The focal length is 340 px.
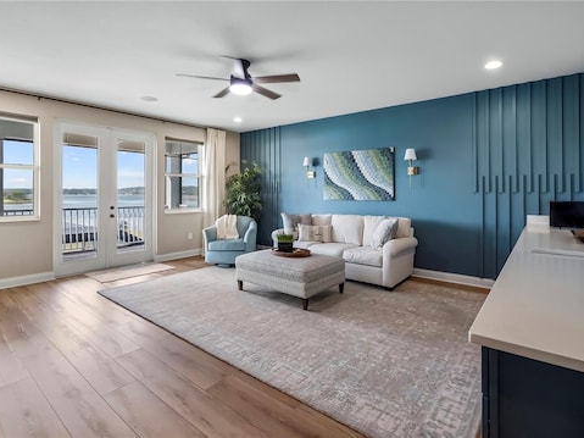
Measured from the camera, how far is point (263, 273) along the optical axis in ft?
12.3

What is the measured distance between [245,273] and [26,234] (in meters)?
3.06

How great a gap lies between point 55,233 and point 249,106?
10.6 ft

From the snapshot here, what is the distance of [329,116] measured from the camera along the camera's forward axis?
565 cm

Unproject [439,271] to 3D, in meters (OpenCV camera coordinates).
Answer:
(2.04, 0.72, 4.64)

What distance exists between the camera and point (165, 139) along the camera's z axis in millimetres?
5984

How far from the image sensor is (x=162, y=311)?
3.42 meters

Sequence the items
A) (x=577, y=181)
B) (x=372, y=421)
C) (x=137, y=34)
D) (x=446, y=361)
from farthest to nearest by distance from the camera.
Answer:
(x=577, y=181)
(x=137, y=34)
(x=446, y=361)
(x=372, y=421)

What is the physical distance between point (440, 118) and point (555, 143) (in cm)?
133

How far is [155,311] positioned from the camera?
135 inches

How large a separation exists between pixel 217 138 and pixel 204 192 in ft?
3.52

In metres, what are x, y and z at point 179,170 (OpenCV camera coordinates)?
(-2.07, -0.90, 6.34)

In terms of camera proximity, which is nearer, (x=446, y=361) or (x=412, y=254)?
(x=446, y=361)

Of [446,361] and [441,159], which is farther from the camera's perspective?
[441,159]

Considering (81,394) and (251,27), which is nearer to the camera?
(81,394)

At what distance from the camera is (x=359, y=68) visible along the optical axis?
3544 mm

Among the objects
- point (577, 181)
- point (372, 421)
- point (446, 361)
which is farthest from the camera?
point (577, 181)

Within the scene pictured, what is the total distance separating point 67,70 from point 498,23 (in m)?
4.08

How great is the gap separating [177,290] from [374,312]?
234 centimetres

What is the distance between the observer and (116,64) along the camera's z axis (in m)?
3.46

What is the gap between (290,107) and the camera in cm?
511

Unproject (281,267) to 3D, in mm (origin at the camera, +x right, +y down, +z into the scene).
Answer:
(-112, 510, 3570)

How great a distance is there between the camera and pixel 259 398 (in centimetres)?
202
